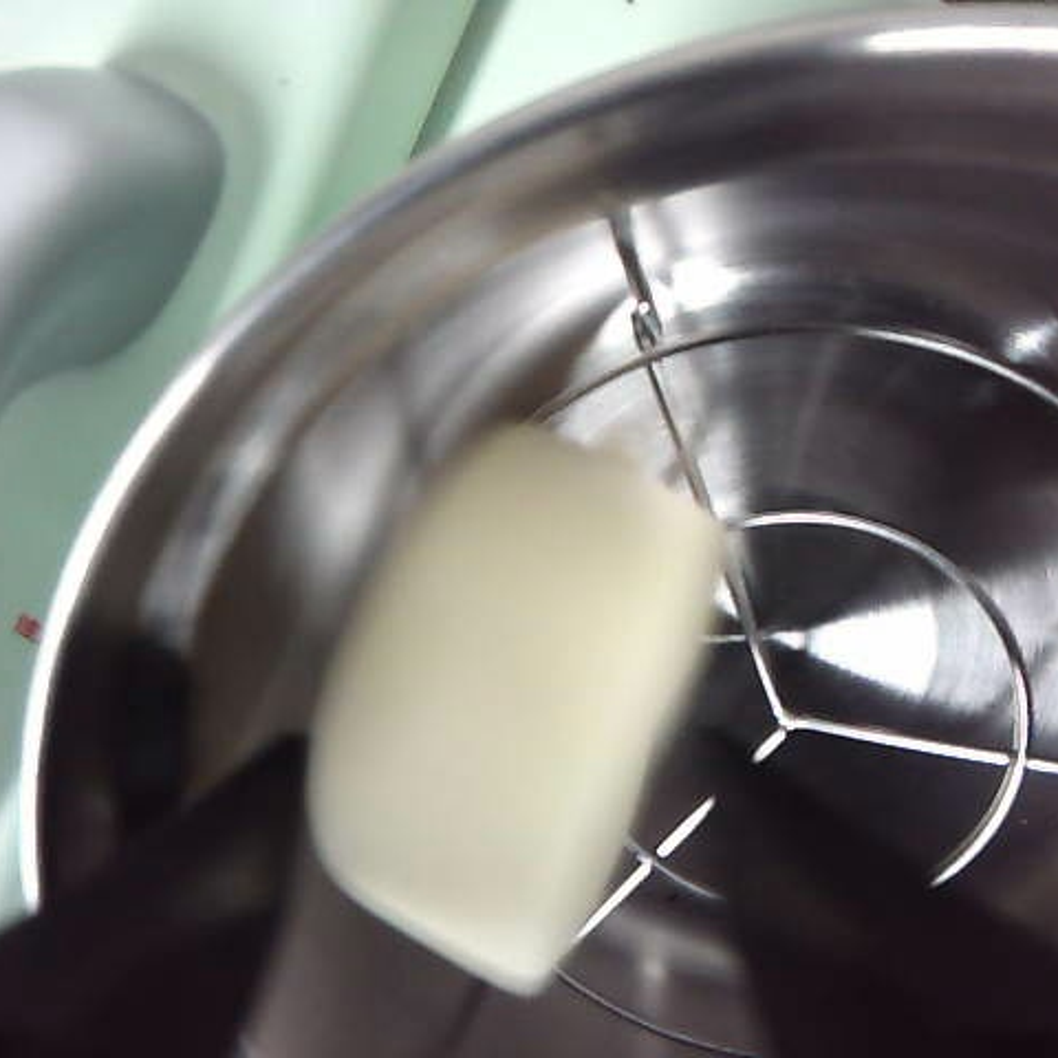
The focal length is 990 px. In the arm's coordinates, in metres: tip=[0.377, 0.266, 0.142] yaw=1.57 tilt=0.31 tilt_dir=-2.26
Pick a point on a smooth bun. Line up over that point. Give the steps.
Smooth bun: pixel (516, 693)
Where the gripper would land: (506, 764)
Error right in the picture ≈ 0.005 m
Error up in the picture ≈ 0.016 m
Picture right, in the arm's axes = (cos(yaw), sin(yaw)) = (cos(1.57), sin(1.57)) = (0.001, 1.000)
Picture up, in the arm's axes = (-sin(yaw), cos(yaw)) = (-1.000, 0.001)
Move = error right × picture right + error up × picture up = 0.005 × (0.001, 1.000) + 0.016 × (-1.000, 0.001) = (-0.016, 0.005) m
Goal = tip + move = (0.377, 0.266) + (-0.016, 0.005) = (0.361, 0.271) m
Distance to move = √((-0.016)² + 0.005²) = 0.017 m
Lined up to begin with (within 0.02 m)? 0.017 < 0.02, so yes
